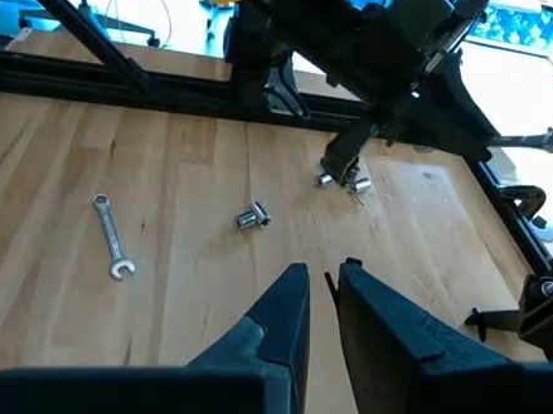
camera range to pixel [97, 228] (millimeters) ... 421
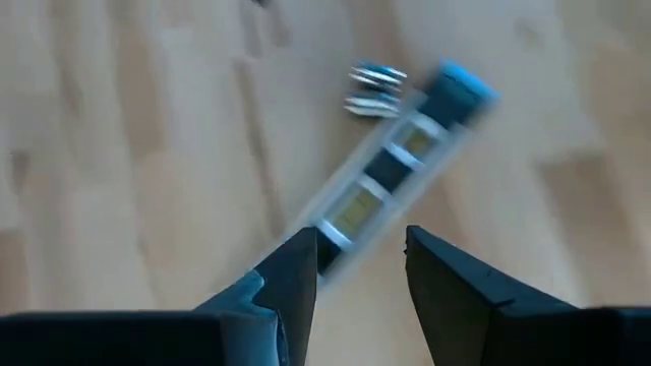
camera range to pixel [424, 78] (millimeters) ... 221
